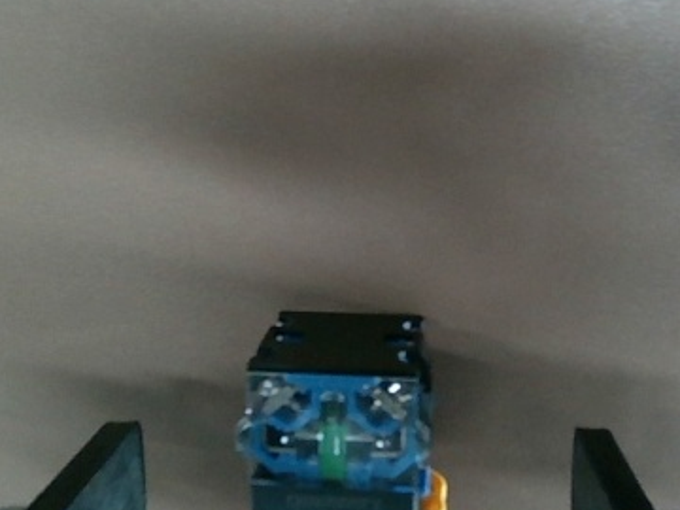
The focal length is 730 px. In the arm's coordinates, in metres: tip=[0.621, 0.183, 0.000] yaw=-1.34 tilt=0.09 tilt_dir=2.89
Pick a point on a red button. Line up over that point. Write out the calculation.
Red button: pixel (339, 469)
Going straight down, the gripper lands at: (364, 444)
Offset right in the image ≈ -0.002 m
Offset up in the image ≈ 0.009 m, ignoring height (the point only appears below the landing spot because of the viewpoint)
Image right, in the arm's axes = (cos(yaw), sin(yaw)) = (cos(-1.34), sin(-1.34)) = (0.229, -0.973)
Image up, in the arm's axes = (-sin(yaw), cos(yaw)) = (0.973, 0.229)
Move = offset right × image right + offset up × image up = -0.002 × (0.229, -0.973) + 0.009 × (0.973, 0.229) = (0.008, 0.004) m
Target = tip + move = (0.621, 0.183) + (0.008, 0.004) = (0.629, 0.187) m
Length of the move = √(0.008² + 0.004²) = 0.009 m
Lined up already (within 0.02 m)? 0.009 < 0.02, so yes
